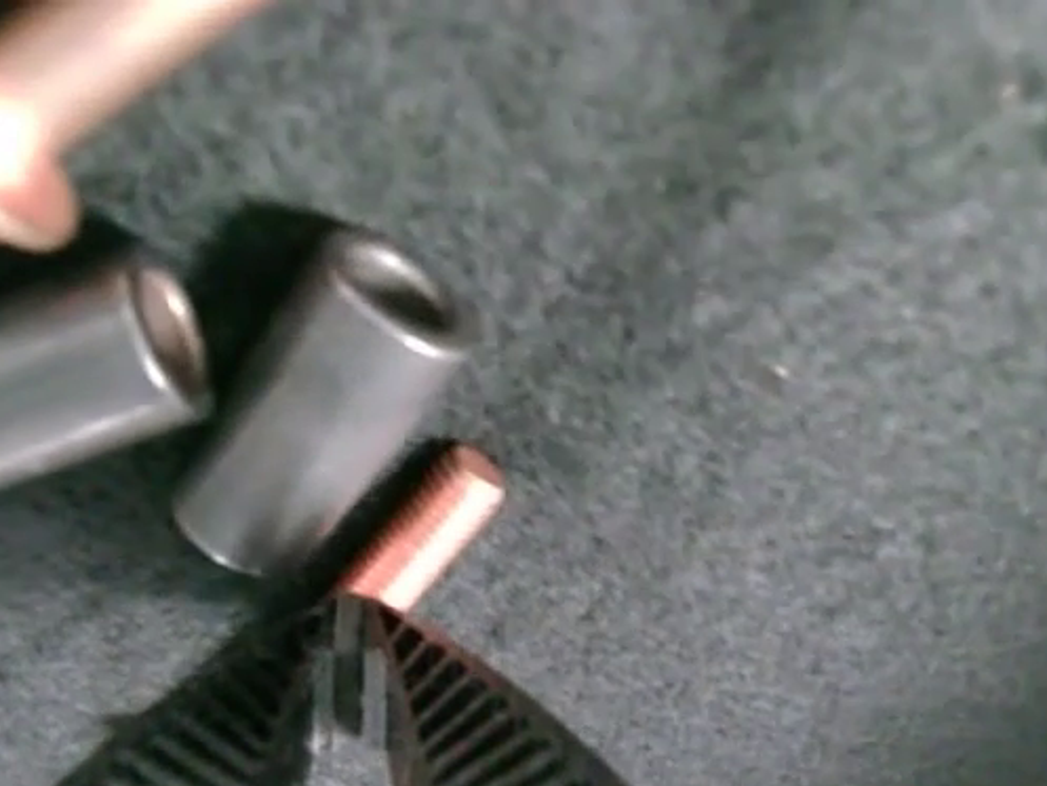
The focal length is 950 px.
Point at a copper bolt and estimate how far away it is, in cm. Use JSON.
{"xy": [428, 529], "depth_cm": 11.3}
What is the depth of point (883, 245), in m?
0.095
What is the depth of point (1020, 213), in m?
0.094
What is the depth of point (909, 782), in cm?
16.6
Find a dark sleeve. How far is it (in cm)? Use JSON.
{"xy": [317, 407], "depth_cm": 9.1}
